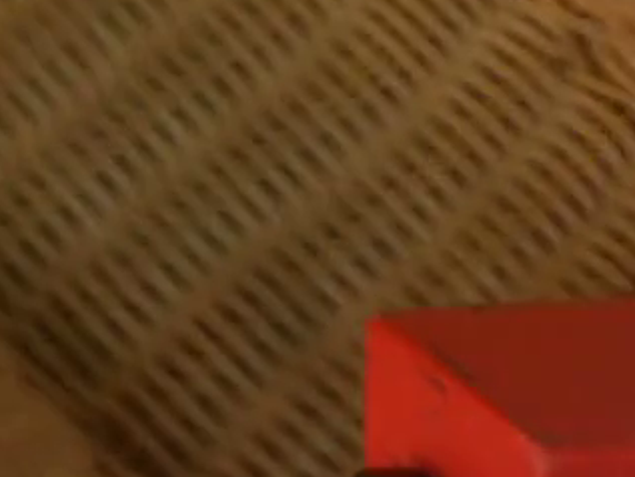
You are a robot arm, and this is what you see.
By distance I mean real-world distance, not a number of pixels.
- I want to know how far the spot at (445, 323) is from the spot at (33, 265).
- 14.4 centimeters
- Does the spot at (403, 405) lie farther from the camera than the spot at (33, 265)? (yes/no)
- no
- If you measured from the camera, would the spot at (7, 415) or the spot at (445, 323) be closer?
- the spot at (445, 323)
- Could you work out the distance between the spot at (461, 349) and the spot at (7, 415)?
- 12.6 centimeters
